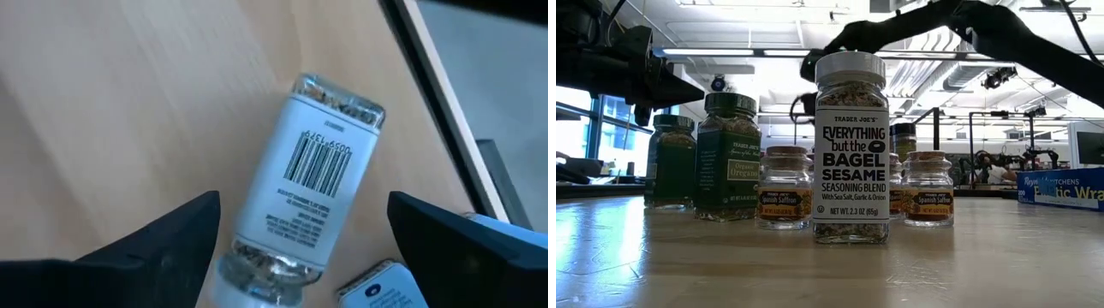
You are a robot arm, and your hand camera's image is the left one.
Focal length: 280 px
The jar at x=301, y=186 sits 0.007 m from the gripper's fingertips.
